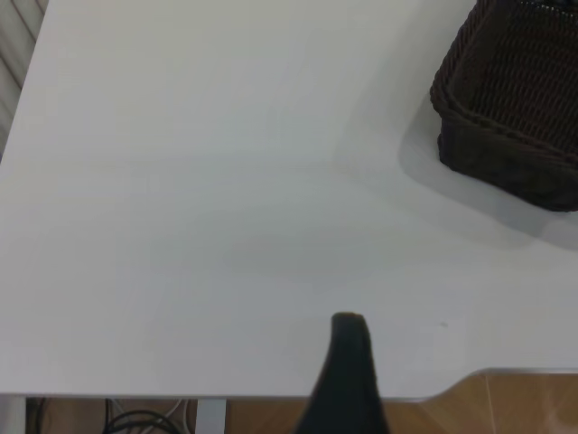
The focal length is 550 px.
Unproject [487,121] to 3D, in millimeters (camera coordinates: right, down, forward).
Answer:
(165, -88, 479)

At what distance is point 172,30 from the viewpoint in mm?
634

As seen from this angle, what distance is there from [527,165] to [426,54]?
0.205 metres

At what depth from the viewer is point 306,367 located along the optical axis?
0.469 m

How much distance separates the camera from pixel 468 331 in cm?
48.5

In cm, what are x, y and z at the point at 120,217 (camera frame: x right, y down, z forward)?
(-16.6, -0.6, 52.9)

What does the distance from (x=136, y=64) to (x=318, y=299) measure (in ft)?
1.089

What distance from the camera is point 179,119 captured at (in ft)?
1.904

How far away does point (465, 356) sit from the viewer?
18.69 inches

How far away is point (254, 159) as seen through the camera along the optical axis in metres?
0.560

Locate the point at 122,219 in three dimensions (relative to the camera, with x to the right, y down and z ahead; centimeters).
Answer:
(-16.4, -0.4, 52.8)

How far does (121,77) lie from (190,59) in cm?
7.7

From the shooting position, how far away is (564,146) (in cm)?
56.7

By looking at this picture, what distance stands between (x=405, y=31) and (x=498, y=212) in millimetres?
243

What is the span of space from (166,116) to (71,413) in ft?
3.057

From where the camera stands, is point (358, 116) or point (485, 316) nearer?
point (485, 316)

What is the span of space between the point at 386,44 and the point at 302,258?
11.01 inches

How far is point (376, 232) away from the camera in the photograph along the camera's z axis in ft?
1.727

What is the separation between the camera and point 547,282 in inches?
19.94

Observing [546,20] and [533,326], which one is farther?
[546,20]
